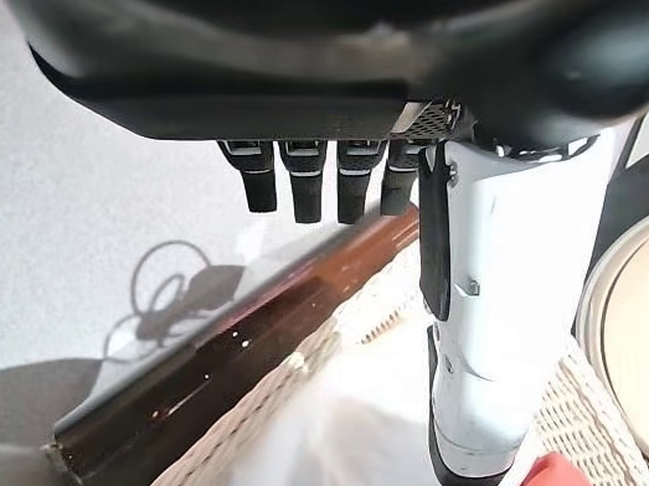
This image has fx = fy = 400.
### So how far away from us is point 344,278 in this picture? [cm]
Depth: 26.2 cm.

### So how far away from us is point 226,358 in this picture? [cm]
Depth: 22.1 cm.

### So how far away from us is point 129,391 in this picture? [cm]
Depth: 20.4 cm.

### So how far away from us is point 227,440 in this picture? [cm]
Depth: 17.8 cm.

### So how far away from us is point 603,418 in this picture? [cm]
Depth: 26.4 cm.

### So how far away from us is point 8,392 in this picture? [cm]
Depth: 44.7 cm.

